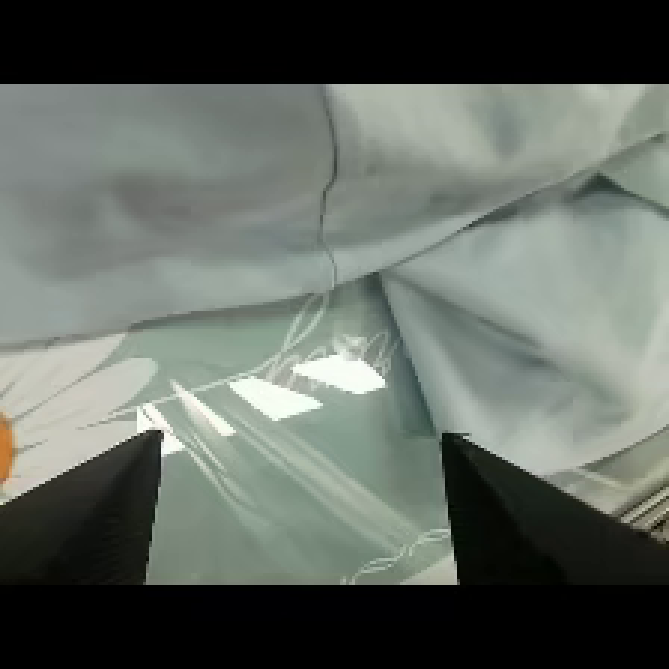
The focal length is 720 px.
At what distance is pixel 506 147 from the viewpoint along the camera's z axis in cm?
26.9

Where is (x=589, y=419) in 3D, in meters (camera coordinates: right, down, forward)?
(0.149, 0.040, 0.385)

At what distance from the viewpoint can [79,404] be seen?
7.53 inches

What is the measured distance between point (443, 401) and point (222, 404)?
0.11 metres

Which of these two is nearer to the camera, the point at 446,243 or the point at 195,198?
the point at 195,198

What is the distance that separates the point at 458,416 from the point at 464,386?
0.042 ft

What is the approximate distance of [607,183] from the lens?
0.32m

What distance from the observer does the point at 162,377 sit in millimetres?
205

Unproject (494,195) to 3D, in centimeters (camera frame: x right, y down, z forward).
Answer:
(7.0, -5.8, 27.5)

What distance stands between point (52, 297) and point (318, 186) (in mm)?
87

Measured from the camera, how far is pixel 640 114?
319mm

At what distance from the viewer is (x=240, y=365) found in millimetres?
222

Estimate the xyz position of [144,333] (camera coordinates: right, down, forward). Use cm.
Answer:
(-4.6, -0.4, 19.7)

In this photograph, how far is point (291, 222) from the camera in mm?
218

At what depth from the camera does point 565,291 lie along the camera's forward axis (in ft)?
1.07

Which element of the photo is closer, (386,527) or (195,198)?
(195,198)

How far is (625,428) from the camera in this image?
16.39 inches

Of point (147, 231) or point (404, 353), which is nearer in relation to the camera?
point (147, 231)

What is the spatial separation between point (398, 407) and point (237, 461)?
0.243ft

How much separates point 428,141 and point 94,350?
0.433ft

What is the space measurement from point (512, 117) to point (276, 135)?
108mm
